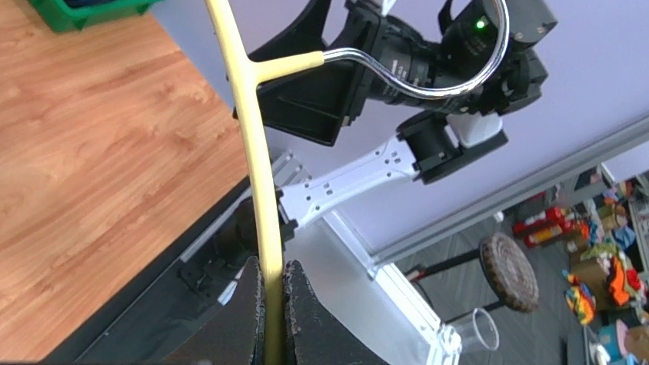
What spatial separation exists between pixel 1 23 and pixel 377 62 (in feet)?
1.977

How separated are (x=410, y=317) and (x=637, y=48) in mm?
615

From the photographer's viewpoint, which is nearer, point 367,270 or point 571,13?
point 571,13

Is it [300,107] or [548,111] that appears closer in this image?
[300,107]

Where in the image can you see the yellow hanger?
(266, 209)

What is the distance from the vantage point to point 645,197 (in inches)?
210.44

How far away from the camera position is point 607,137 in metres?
0.791

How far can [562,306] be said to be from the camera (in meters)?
3.890

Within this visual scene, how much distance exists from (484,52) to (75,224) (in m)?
0.518

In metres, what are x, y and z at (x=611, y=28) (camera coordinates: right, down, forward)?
(0.394, -0.212, 0.729)

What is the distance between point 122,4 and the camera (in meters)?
0.799

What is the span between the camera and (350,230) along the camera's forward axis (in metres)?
1.028

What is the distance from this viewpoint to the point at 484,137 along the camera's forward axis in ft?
2.151

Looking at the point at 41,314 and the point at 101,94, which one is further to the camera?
the point at 101,94

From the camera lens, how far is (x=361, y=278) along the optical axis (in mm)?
994

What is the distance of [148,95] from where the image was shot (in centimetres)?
81.8

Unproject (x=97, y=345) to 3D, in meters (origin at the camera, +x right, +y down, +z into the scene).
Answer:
(-0.271, 0.194, 0.563)

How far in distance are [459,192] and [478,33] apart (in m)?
0.577
